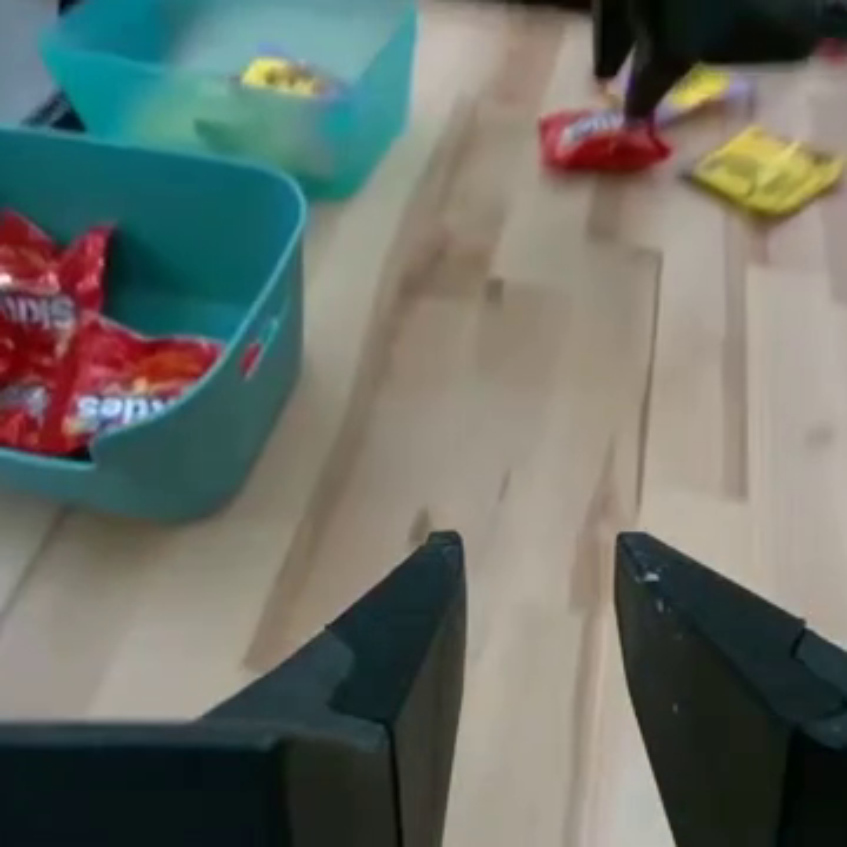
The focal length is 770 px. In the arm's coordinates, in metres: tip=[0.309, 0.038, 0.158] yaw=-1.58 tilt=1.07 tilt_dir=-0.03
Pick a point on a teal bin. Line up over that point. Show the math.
Teal bin: pixel (161, 85)
Spot straight below the gripper: (493, 843)
Error right in the image ≈ -0.173 m
Error up in the image ≈ 0.344 m
Image right, in the arm's axes = (cos(yaw), sin(yaw)) = (cos(-1.58), sin(-1.58)) = (-0.009, -1.000)
Image up, in the arm's axes = (-sin(yaw), cos(yaw)) = (1.000, -0.009)
Move = error right × image right + error up × image up = -0.173 × (-0.009, -1.000) + 0.344 × (1.000, -0.009) = (0.346, 0.170) m
Target = tip + move = (0.309, 0.038) + (0.346, 0.170) = (0.655, 0.208) m
Distance to move = √(0.346² + 0.170²) = 0.386 m
Lined up already (within 0.02 m)? 0.386 ≥ 0.02, so no
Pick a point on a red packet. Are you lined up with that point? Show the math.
Red packet: pixel (589, 142)
Spot straight below the gripper: (493, 843)
Error right in the image ≈ 0.062 m
Error up in the image ≈ 0.365 m
Image right, in the arm's axes = (cos(yaw), sin(yaw)) = (cos(-1.58), sin(-1.58)) = (-0.009, -1.000)
Image up, in the arm's axes = (-sin(yaw), cos(yaw)) = (1.000, -0.009)
Move = error right × image right + error up × image up = 0.062 × (-0.009, -1.000) + 0.365 × (1.000, -0.009) = (0.364, -0.065) m
Target = tip + move = (0.309, 0.038) + (0.364, -0.065) = (0.673, -0.027) m
Distance to move = √(0.364² + (-0.065)²) = 0.370 m
Lined up (within 0.02 m)? 0.370 ≥ 0.02, so no
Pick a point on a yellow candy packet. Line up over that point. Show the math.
Yellow candy packet: pixel (765, 172)
Spot straight below the gripper: (493, 843)
Error right in the image ≈ 0.164 m
Error up in the image ≈ 0.347 m
Image right, in the arm's axes = (cos(yaw), sin(yaw)) = (cos(-1.58), sin(-1.58)) = (-0.009, -1.000)
Image up, in the arm's axes = (-sin(yaw), cos(yaw)) = (1.000, -0.009)
Move = error right × image right + error up × image up = 0.164 × (-0.009, -1.000) + 0.347 × (1.000, -0.009) = (0.346, -0.167) m
Target = tip + move = (0.309, 0.038) + (0.346, -0.167) = (0.655, -0.129) m
Distance to move = √(0.346² + (-0.167)²) = 0.384 m
Lined up already (within 0.02 m)? 0.384 ≥ 0.02, so no
